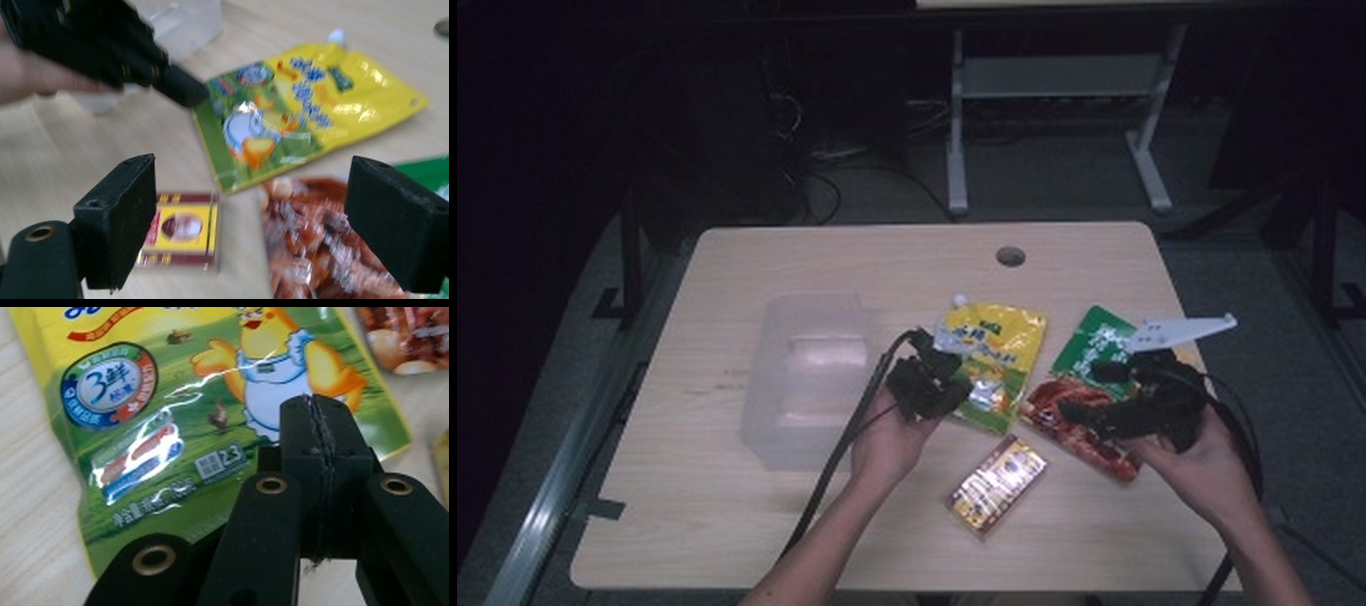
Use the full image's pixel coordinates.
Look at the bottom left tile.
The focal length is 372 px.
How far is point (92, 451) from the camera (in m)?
0.15
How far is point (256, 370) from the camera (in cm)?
16.1
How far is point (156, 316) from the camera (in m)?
0.17
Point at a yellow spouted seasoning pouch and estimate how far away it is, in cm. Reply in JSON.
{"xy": [164, 352], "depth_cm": 16.2}
